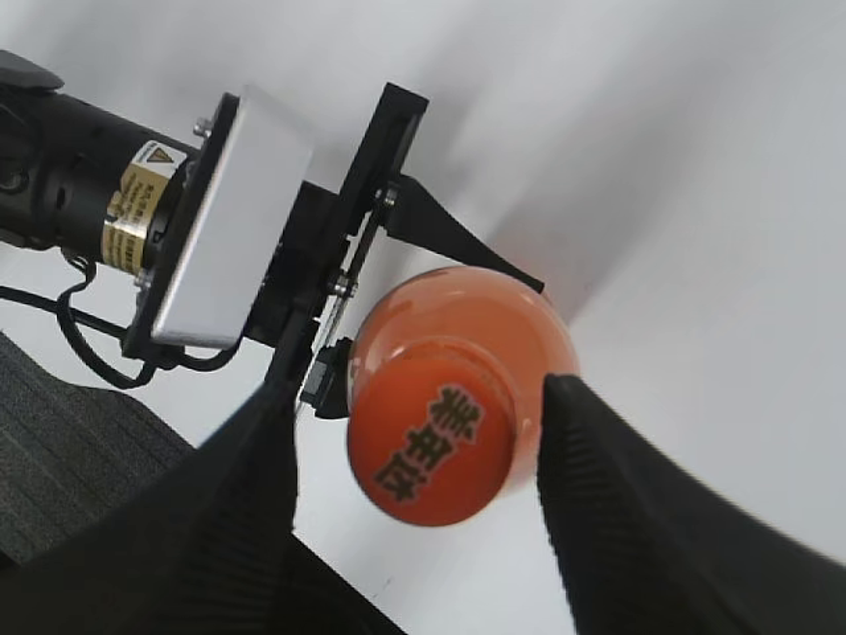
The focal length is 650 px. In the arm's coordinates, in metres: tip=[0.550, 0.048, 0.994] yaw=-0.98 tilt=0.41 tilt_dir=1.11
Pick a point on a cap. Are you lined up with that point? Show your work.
Cap: at (430, 443)
Spot straight below the gripper: (419, 429)
Error right in the image ≈ 0.004 m
Error up in the image ≈ 0.002 m
Image right, in the arm's axes = (cos(yaw), sin(yaw)) = (cos(-0.98), sin(-0.98)) = (0.557, -0.830)
Image up, in the arm's axes = (-sin(yaw), cos(yaw)) = (0.830, 0.557)
Move = error right × image right + error up × image up = 0.004 × (0.557, -0.830) + 0.002 × (0.830, 0.557) = (0.004, -0.002) m
Goal = tip + move = (0.550, 0.048) + (0.004, -0.002) = (0.554, 0.046) m
Distance to move = √(0.004² + (-0.002)²) = 0.004 m
Lined up (within 0.02 m)? 0.004 < 0.02, so yes
